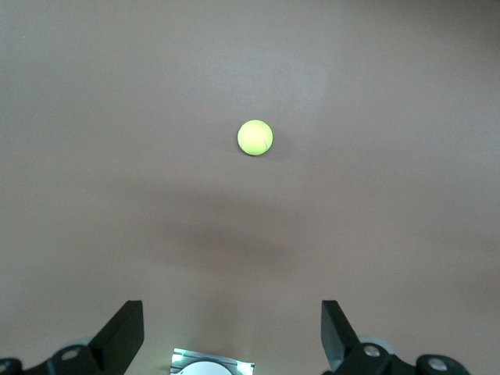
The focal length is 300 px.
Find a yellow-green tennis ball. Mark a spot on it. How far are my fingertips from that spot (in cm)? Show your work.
Where the fingertips would meet: at (233, 305), depth ~ 16.4 cm
Yellow-green tennis ball: at (255, 133), depth ~ 55.5 cm
Forward = object depth - fingertip depth = 55.5 - 16.4 = 39.1 cm
Right of the fingertips ~ 1.7 cm
Down from the fingertips ~ -16.8 cm
Total distance = sqrt(forward**2 + right**2 + down**2) = sqrt(39.1**2 + 1.7**2 + (-16.8)**2) = 42.6 cm
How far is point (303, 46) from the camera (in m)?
0.580
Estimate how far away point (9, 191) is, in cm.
62.5
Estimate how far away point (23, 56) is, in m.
0.573
